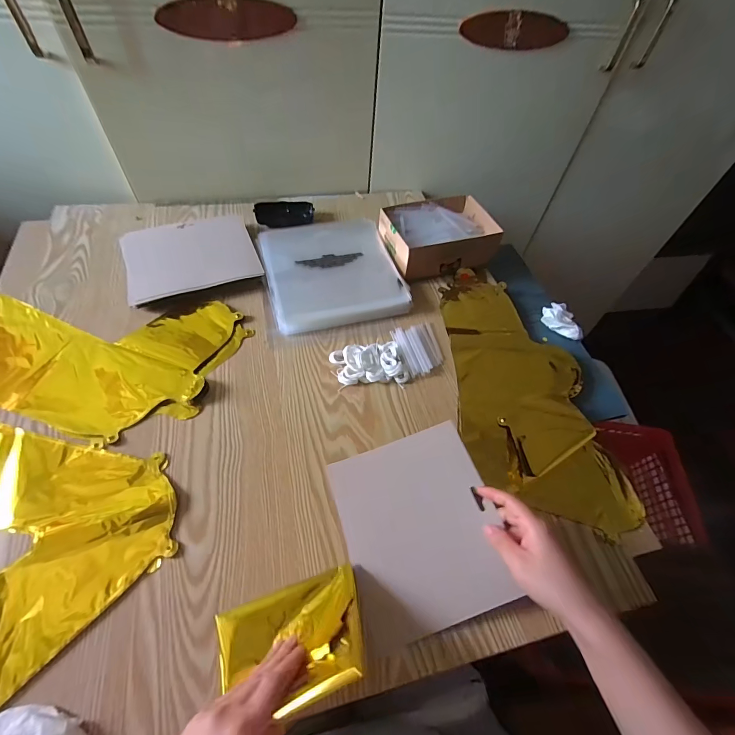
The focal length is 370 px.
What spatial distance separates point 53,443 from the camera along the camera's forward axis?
445mm

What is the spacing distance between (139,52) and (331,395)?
59.9 centimetres

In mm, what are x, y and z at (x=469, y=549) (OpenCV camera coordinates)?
(107, 193, 390)

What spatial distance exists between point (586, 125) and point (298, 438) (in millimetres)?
897

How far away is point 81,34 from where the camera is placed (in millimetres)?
527

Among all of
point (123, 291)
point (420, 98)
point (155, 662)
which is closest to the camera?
point (155, 662)

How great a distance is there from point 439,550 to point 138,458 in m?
0.366

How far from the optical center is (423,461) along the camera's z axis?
1.399 ft

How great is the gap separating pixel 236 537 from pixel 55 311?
46.4 centimetres

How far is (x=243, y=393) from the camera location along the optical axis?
0.507m

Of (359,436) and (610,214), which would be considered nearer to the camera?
(359,436)

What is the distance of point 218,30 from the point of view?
0.576 meters

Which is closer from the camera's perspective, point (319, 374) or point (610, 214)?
point (319, 374)

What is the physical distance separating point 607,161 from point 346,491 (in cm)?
129.5

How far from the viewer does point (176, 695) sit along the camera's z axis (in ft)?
1.071

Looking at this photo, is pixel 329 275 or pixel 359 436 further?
pixel 329 275

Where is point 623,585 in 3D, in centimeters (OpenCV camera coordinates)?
(27.9, 23.8, 40.2)

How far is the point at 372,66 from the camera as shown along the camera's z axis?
65.1cm

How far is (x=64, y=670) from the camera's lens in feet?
1.090

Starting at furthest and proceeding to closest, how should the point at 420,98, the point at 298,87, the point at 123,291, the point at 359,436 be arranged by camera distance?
the point at 420,98 > the point at 298,87 > the point at 123,291 > the point at 359,436

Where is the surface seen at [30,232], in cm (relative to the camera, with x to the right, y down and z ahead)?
(-59.8, -23.9, 65.9)

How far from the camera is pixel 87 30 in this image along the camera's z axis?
0.527 metres

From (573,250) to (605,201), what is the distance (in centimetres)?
22.0
